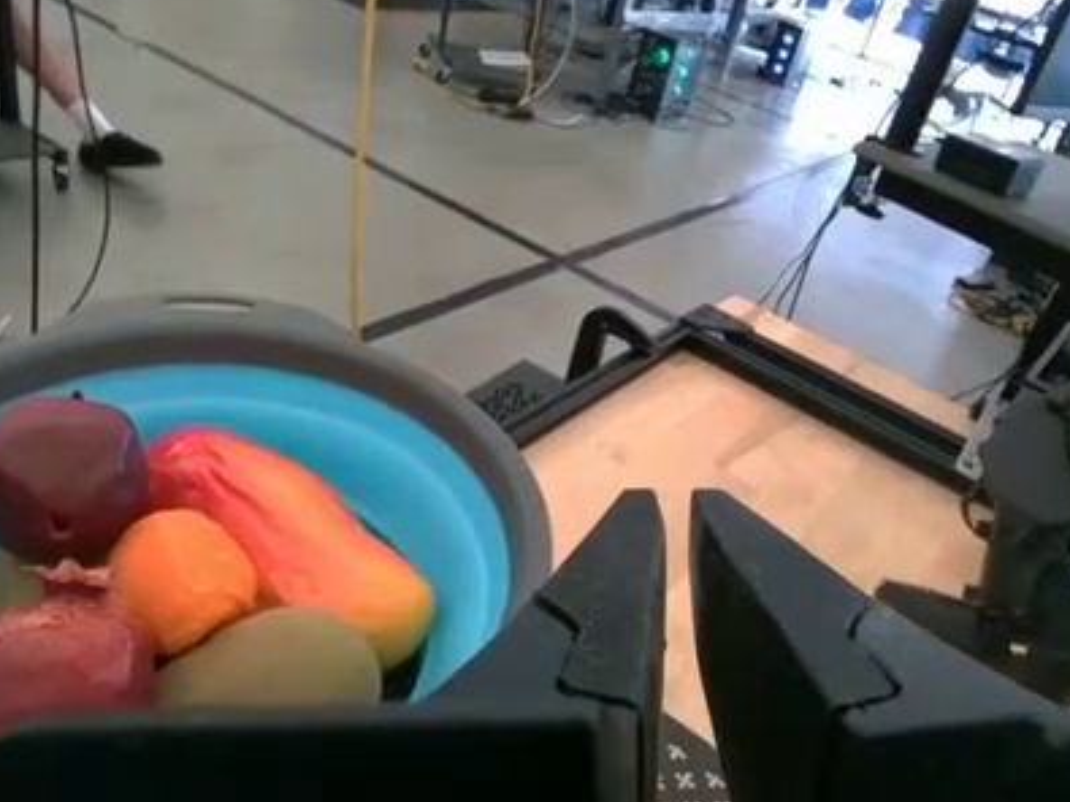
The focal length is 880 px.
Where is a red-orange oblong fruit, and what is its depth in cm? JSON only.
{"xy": [331, 570], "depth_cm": 27.7}
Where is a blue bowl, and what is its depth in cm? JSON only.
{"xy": [247, 369], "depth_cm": 33.4}
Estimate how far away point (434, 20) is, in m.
5.93
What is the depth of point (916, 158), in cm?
128.5
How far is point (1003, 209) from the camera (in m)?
1.17
